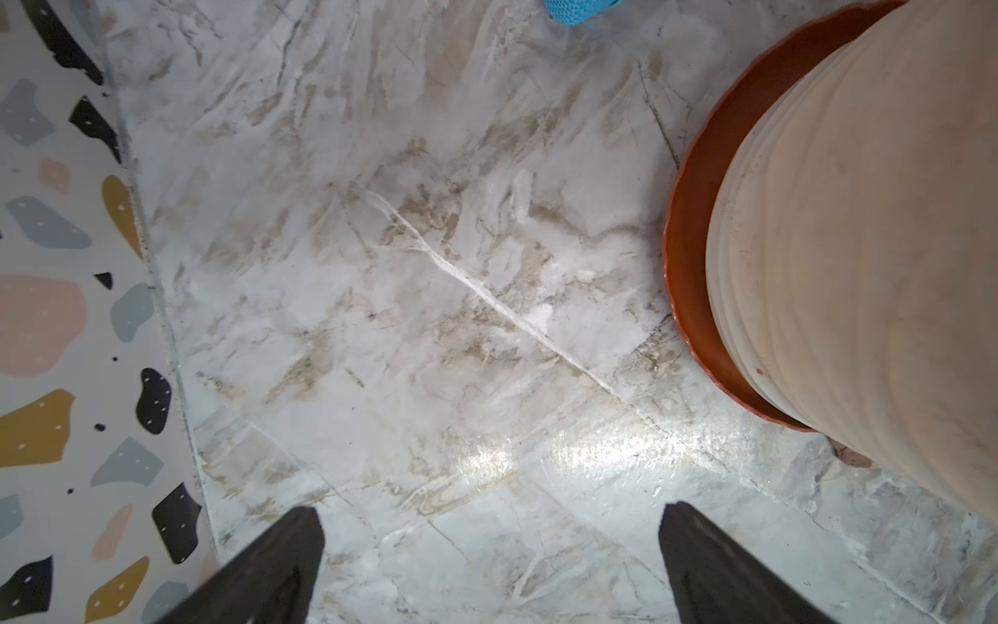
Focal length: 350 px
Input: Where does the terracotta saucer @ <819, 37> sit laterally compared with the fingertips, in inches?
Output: right by 7.1 in
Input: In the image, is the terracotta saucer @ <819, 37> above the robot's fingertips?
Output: yes
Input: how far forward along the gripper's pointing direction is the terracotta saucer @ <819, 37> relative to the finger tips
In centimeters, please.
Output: 17.5 cm
